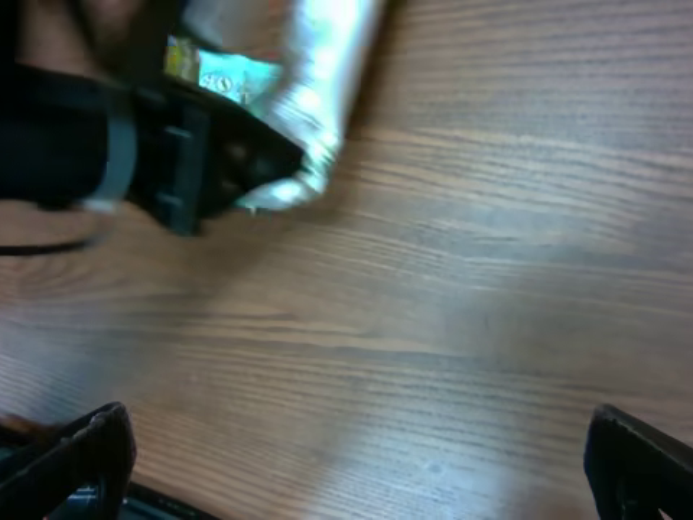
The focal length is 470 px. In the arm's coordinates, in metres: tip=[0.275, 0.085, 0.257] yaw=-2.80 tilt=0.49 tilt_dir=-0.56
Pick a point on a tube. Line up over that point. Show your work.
Tube: at (318, 87)
Where the gripper would land: (472, 289)
Offset right in the image ≈ -0.101 m
Offset up in the image ≈ 0.141 m
Image right, in the arm's axes = (cos(yaw), sin(yaw)) = (cos(-2.80), sin(-2.80)) = (-0.942, -0.335)
Image up, in the arm's axes = (-sin(yaw), cos(yaw)) = (0.335, -0.942)
Move = offset right × image right + offset up × image up = -0.101 × (-0.942, -0.335) + 0.141 × (0.335, -0.942) = (0.142, -0.099) m
New position = tip + move = (0.275, 0.085) + (0.142, -0.099) = (0.417, -0.014) m
Distance to move = √(0.142² + (-0.099)²) = 0.173 m
Lined up before moving (within 0.02 m)? 0.173 ≥ 0.02, so no
